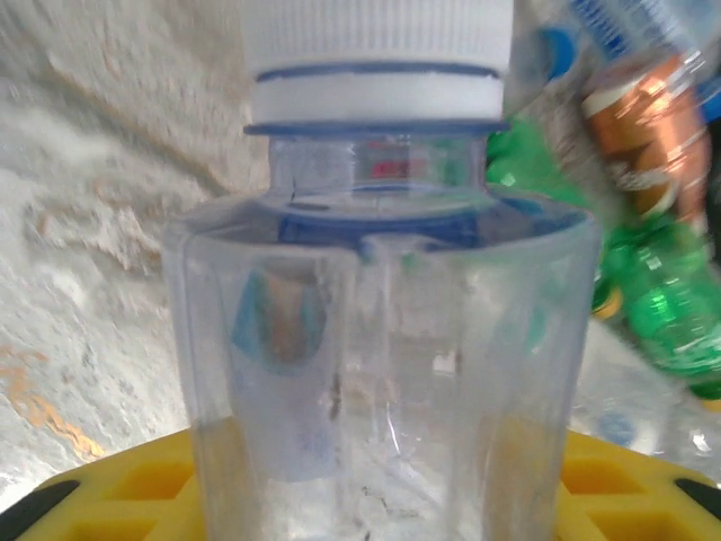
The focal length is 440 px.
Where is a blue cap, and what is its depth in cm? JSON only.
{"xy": [559, 42], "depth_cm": 25.3}
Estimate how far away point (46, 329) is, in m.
0.188
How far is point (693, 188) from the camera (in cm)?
29.2
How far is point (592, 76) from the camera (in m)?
0.321
